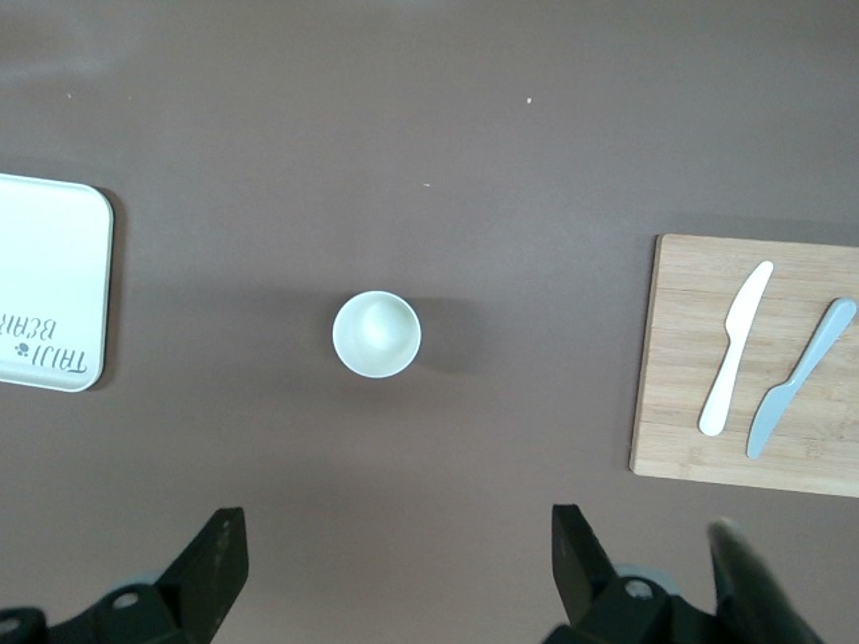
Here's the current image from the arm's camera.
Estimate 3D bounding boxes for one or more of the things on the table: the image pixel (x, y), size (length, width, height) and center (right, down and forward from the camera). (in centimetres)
1. white cup: [376, 334]; [7.6, 7.3, 6.0]; [-4.8, 1.0, 50.5] cm

